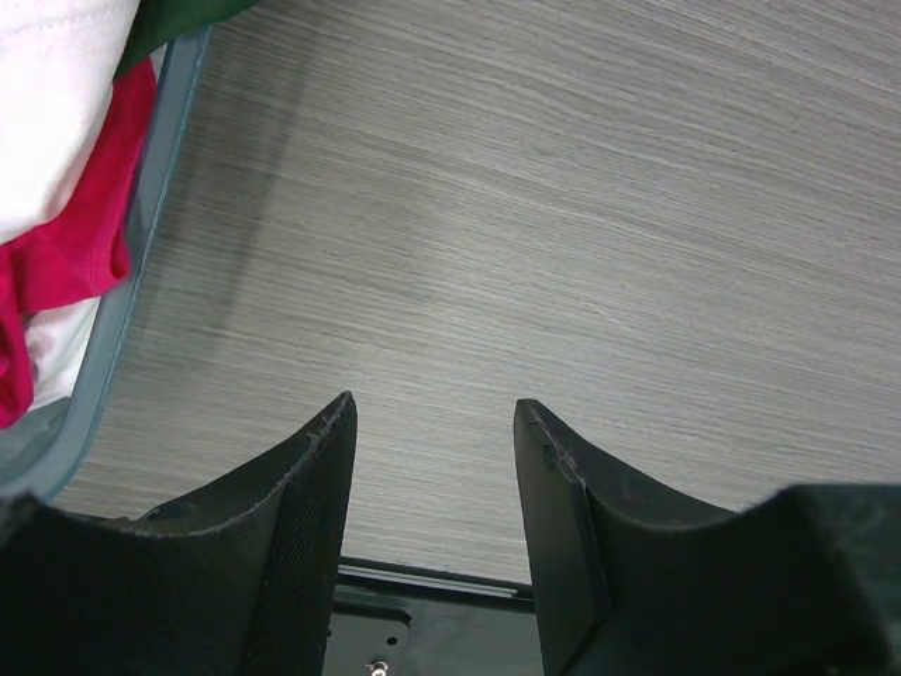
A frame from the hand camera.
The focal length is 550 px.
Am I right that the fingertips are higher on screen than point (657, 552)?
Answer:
Yes.
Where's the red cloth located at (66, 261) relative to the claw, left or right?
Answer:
For the red cloth located at (66, 261), it's left.
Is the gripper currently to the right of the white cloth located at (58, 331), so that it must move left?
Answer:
Yes
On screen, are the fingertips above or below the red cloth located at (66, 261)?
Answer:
The fingertips appear below the red cloth located at (66, 261) in the picture.
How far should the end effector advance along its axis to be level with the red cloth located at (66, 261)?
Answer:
It's 0.072 m.
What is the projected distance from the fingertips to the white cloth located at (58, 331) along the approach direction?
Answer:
0.074 m more.
